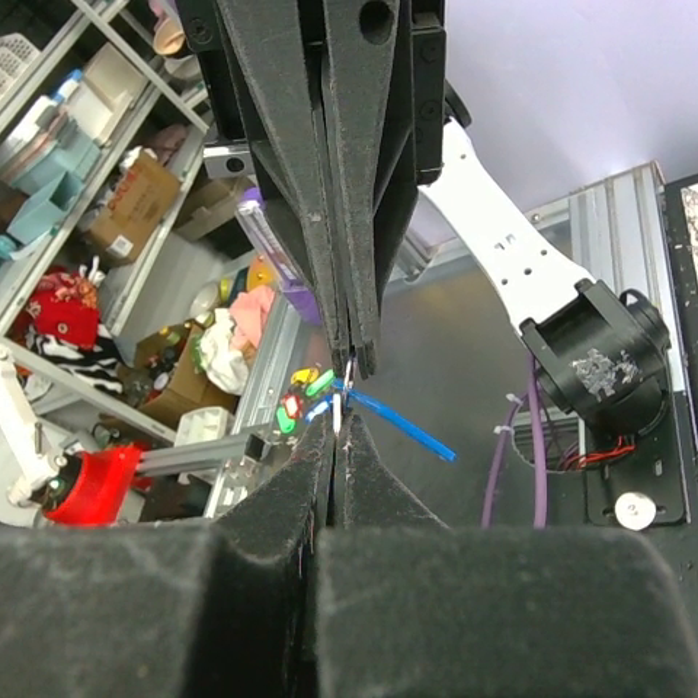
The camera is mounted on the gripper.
**How far am I from the key @ x=336, y=419, measured at the fingertips (centimeters)?**
Approx. 0.9 centimeters.

